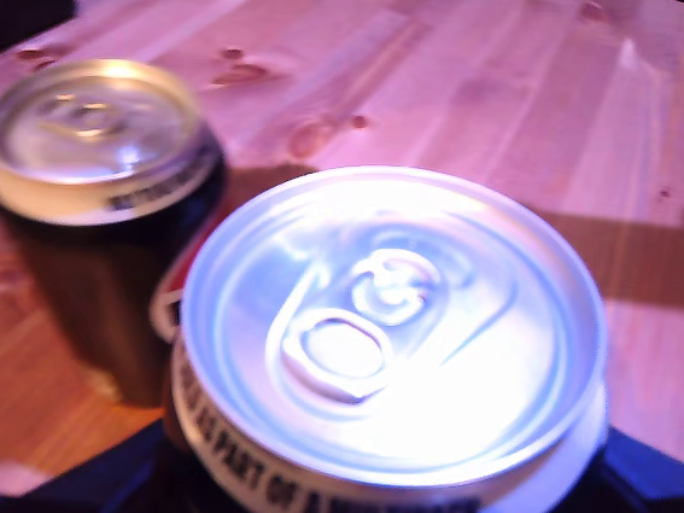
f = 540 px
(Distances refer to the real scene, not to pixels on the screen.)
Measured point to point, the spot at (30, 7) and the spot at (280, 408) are 16 in apart.
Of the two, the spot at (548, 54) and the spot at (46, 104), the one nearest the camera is the spot at (46, 104).
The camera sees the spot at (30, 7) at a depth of 14 in.
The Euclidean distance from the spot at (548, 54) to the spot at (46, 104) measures 15 in.
